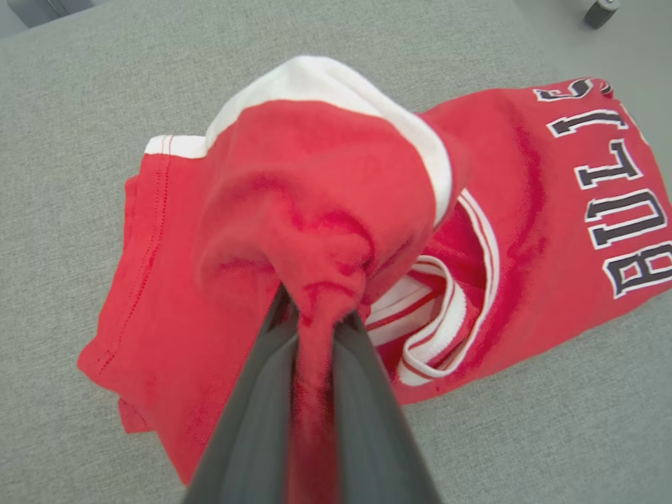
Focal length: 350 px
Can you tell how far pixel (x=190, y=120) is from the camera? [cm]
23.2
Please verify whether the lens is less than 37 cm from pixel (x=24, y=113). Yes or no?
Yes.
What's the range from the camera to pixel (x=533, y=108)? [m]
0.217
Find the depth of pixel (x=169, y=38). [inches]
10.1
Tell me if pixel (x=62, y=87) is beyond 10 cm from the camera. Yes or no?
Yes.
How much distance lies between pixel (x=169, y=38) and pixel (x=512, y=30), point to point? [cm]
26.6
